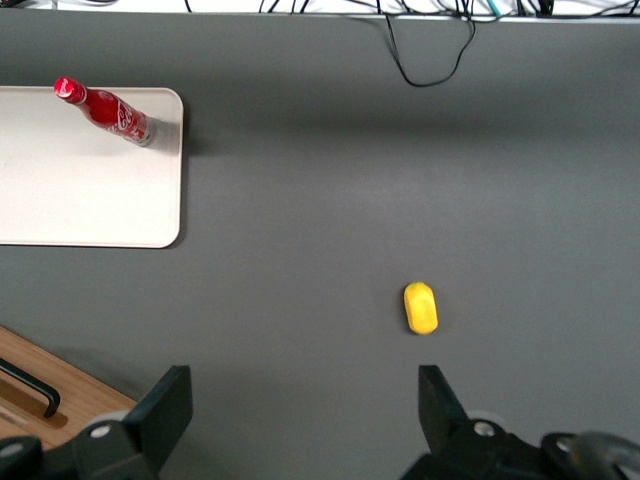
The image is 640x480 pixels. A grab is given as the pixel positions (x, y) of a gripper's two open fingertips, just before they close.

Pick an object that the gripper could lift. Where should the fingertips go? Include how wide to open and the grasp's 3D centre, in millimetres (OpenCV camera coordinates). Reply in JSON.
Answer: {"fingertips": [[398, 310], [437, 303]], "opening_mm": 63, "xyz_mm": [150, 108, 623]}

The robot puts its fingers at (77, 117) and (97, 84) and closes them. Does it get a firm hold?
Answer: Yes

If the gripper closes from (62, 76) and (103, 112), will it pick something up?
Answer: Yes

